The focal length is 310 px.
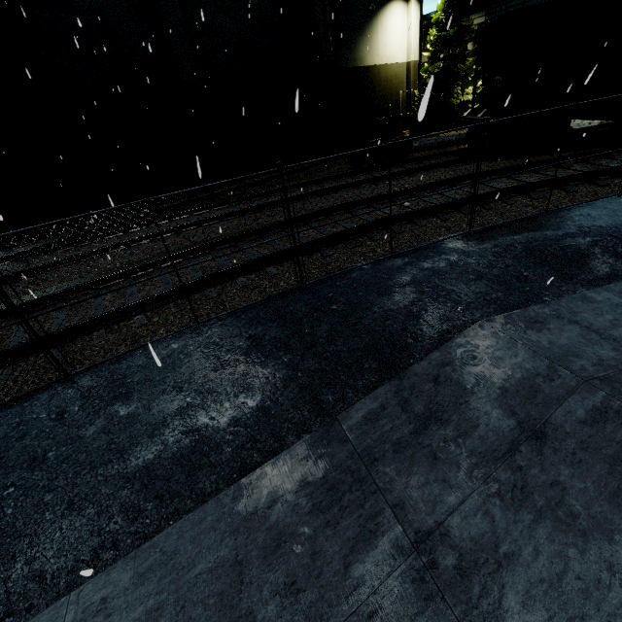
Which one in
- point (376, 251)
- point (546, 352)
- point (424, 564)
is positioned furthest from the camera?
point (376, 251)

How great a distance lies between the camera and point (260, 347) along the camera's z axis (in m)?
4.56

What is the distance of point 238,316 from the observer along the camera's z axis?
5.41 m

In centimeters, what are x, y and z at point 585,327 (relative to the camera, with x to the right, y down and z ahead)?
(321, 19, 364)

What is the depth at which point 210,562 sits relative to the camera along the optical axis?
2.24 metres

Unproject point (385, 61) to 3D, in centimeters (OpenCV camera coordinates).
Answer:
(581, -1949, 2431)

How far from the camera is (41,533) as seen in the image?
2779mm

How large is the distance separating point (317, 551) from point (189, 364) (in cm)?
305

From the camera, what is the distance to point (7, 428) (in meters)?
3.96

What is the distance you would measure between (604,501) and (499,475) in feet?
2.11

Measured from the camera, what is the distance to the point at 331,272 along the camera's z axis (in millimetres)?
6285

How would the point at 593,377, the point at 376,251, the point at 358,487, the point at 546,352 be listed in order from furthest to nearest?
the point at 376,251
the point at 546,352
the point at 593,377
the point at 358,487

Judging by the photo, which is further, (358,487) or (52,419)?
(52,419)

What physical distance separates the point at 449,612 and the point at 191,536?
5.99ft

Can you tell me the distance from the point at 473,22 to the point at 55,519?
1328 inches

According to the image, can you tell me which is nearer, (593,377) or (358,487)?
(358,487)

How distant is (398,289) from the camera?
5.34m

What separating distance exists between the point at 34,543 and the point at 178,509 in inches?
47.7

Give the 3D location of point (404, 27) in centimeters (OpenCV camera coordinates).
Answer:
(740, -2235, 2453)

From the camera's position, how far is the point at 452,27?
2316 cm

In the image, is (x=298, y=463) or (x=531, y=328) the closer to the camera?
(x=298, y=463)

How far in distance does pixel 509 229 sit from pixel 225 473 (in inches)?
280

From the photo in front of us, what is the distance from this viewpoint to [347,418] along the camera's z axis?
10.1ft
